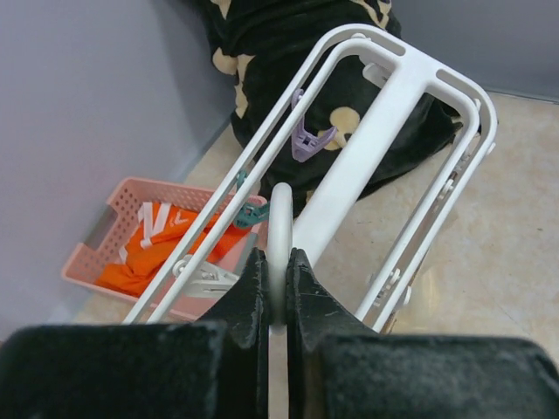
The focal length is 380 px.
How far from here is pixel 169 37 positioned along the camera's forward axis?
687 mm

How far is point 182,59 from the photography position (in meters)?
0.729

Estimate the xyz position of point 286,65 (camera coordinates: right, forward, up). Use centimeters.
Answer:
(1.1, 55.7, 21.4)

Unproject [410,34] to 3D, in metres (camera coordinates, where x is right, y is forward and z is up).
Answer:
(0.280, 0.798, 0.373)

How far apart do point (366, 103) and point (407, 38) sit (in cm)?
34.6

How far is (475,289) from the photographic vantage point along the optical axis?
0.534 m

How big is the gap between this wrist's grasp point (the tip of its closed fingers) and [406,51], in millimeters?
184

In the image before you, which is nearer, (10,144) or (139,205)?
(10,144)

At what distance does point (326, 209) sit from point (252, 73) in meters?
0.434

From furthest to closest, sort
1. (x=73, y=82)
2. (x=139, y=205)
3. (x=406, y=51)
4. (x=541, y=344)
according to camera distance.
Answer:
1. (x=139, y=205)
2. (x=73, y=82)
3. (x=541, y=344)
4. (x=406, y=51)

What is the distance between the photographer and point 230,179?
0.758ft

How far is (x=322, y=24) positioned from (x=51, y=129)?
427mm

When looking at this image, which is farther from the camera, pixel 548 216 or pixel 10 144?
pixel 548 216

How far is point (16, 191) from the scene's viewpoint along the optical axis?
0.540 metres

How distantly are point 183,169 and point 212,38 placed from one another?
10.77 inches

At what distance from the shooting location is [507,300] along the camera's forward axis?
0.517m

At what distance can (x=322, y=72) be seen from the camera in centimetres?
24.6

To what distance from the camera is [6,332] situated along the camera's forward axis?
0.589 m

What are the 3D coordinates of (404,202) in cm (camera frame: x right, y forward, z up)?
(21.2, 63.9, 1.3)

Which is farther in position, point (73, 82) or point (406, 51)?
point (73, 82)

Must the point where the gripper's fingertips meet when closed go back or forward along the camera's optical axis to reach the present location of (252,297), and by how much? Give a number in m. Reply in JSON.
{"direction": "back", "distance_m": 0.054}

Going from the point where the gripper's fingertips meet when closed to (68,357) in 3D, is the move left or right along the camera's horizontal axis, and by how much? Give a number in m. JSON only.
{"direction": "left", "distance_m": 0.019}

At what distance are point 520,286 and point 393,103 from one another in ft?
1.390

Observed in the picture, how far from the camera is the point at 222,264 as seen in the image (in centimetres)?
62.1

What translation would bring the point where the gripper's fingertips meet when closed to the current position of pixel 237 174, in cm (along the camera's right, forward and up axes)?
(-2.6, 8.4, 4.1)

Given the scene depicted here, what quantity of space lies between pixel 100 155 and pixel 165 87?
0.183m

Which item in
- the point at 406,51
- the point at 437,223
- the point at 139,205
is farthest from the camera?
the point at 139,205
